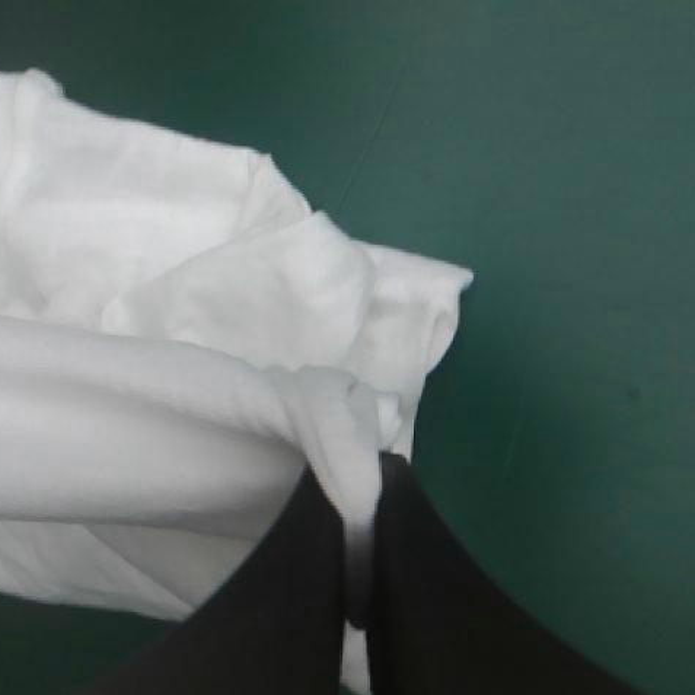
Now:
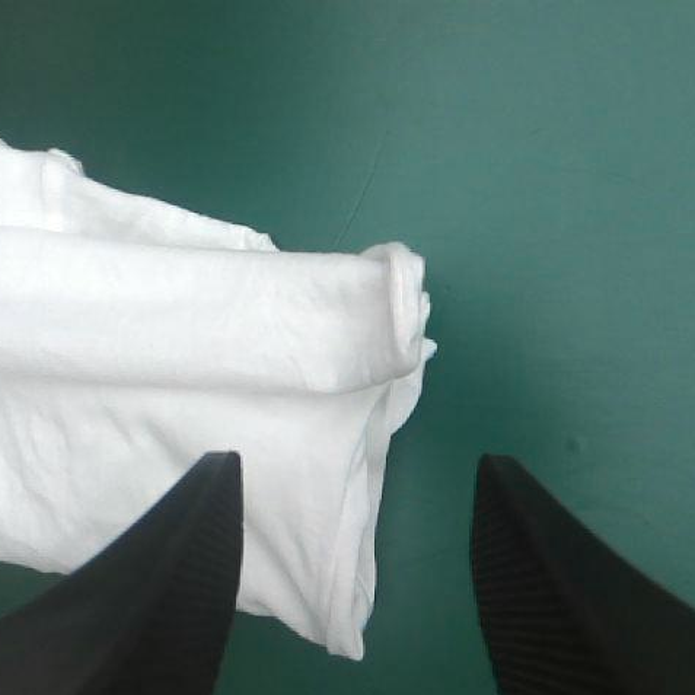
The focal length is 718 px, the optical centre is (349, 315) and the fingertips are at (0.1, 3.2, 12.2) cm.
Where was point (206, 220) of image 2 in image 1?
[203, 144]
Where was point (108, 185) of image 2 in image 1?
[91, 106]
